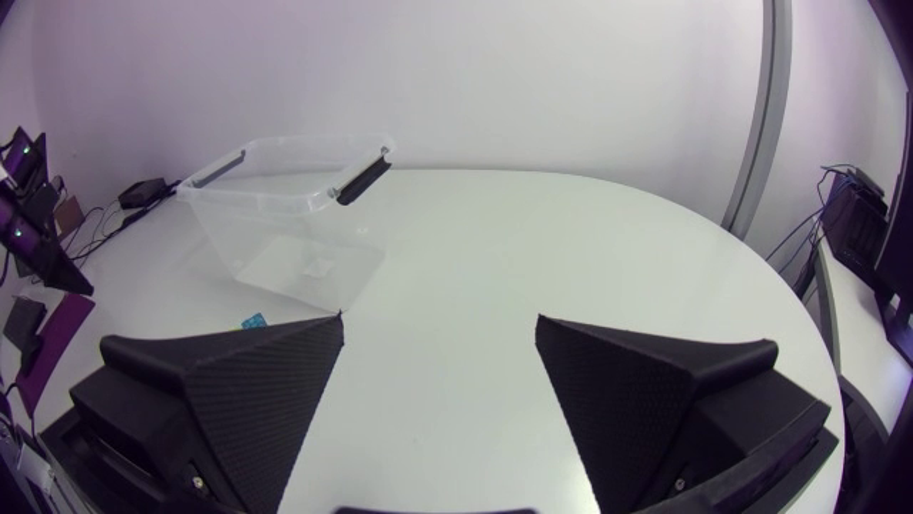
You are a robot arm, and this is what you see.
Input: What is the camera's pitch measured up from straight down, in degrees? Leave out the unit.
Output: 52
